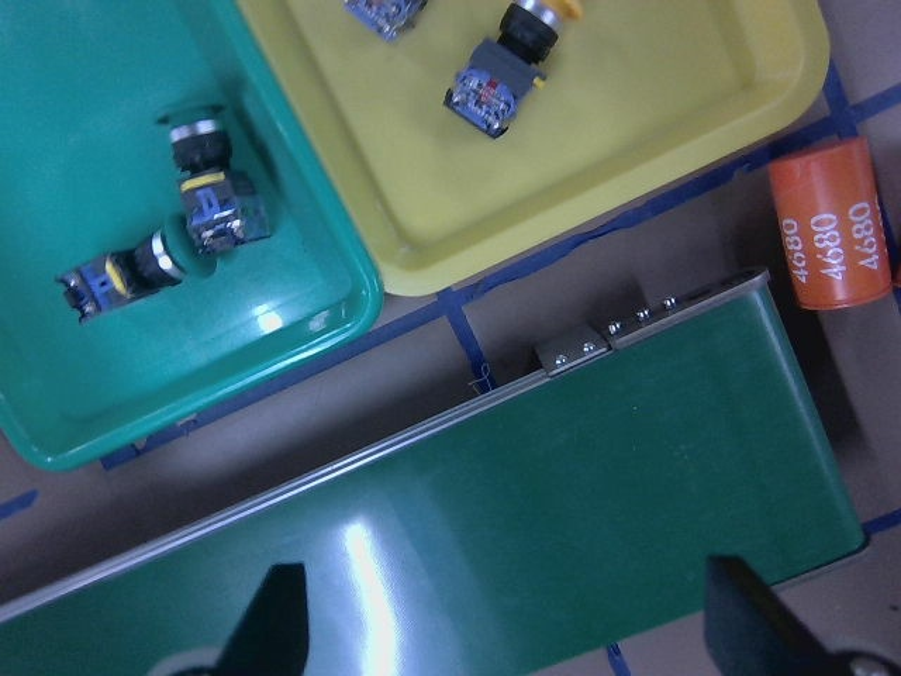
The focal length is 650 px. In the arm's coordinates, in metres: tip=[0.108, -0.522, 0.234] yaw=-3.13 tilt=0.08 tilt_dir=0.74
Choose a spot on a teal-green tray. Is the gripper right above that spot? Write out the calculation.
Teal-green tray: at (95, 69)
Spot straight below the gripper: (498, 397)
Gap right in the picture ≈ -0.221 m
Gap up in the picture ≈ 0.175 m
Picture right, in the arm's axes = (cos(yaw), sin(yaw)) = (cos(-3.13), sin(-3.13)) = (-1.000, -0.012)
Picture up, in the arm's axes = (-sin(yaw), cos(yaw)) = (0.012, -1.000)
Move = gap right · picture right + gap up · picture up = -0.221 · (-1.000, -0.012) + 0.175 · (0.012, -1.000) = (0.223, -0.172) m
Goal = tip + move = (0.108, -0.522) + (0.223, -0.172) = (0.331, -0.694) m
Distance to move = √(0.223² + (-0.172)²) = 0.282 m
Lined up (within 0.02 m)? 0.282 ≥ 0.02, so no
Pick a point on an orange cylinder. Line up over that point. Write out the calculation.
Orange cylinder: at (824, 186)
Spot straight below the gripper: (498, 397)
Gap right in the picture ≈ 0.160 m
Gap up in the picture ≈ 0.100 m
Picture right, in the arm's axes = (cos(yaw), sin(yaw)) = (cos(-3.13), sin(-3.13)) = (-1.000, -0.012)
Picture up, in the arm's axes = (-sin(yaw), cos(yaw)) = (0.012, -1.000)
Move = gap right · picture right + gap up · picture up = 0.160 · (-1.000, -0.012) + 0.100 · (0.012, -1.000) = (-0.159, -0.102) m
Goal = tip + move = (0.108, -0.522) + (-0.159, -0.102) = (-0.051, -0.624) m
Distance to move = √((-0.159)² + (-0.102)²) = 0.189 m
Already lined up (within 0.02 m)? 0.189 ≥ 0.02, so no
